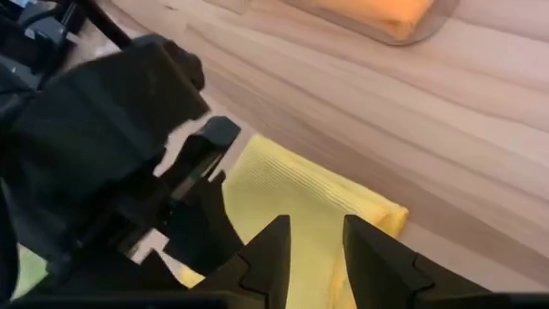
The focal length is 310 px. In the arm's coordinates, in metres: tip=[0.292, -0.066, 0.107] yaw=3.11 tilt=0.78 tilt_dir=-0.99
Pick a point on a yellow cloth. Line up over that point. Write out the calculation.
Yellow cloth: at (276, 185)
Where the gripper would land: (393, 239)
Error right in the picture ≈ -0.088 m
Error up in the picture ≈ 0.044 m
Picture right, in the arm's axes = (cos(yaw), sin(yaw)) = (cos(3.11), sin(3.11)) = (-1.000, 0.032)
Picture up, in the arm's axes = (-sin(yaw), cos(yaw)) = (-0.032, -1.000)
Move = error right × picture right + error up × picture up = -0.088 × (-1.000, 0.032) + 0.044 × (-0.032, -1.000) = (0.087, -0.047) m
Goal = tip + move = (0.292, -0.066) + (0.087, -0.047) = (0.379, -0.113) m
Distance to move = √(0.087² + (-0.047)²) = 0.099 m
Already lined up (within 0.02 m)? 0.099 ≥ 0.02, so no
